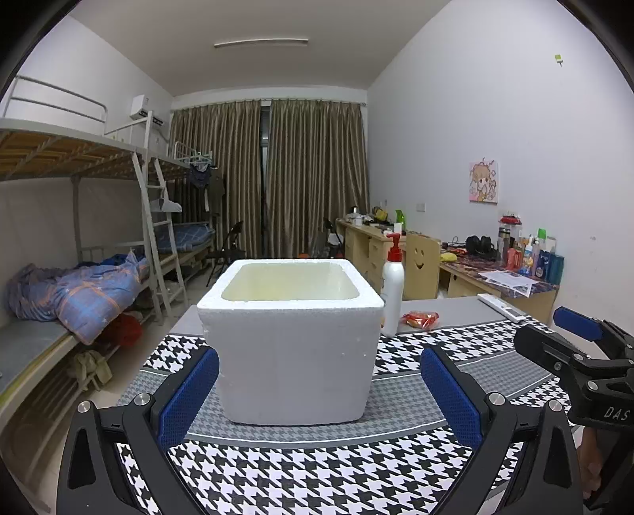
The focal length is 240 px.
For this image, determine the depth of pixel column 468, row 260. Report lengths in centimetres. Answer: 118.1 cm.
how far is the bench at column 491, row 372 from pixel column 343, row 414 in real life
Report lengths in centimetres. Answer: 28.0 cm.
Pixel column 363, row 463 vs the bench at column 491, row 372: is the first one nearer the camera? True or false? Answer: True.
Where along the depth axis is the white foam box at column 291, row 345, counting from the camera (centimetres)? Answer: 21.8 cm.
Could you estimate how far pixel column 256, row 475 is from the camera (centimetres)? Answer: 18.2 cm.
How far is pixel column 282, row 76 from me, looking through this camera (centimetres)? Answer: 290.7 cm.
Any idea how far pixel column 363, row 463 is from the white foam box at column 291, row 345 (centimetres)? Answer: 15.6 cm.
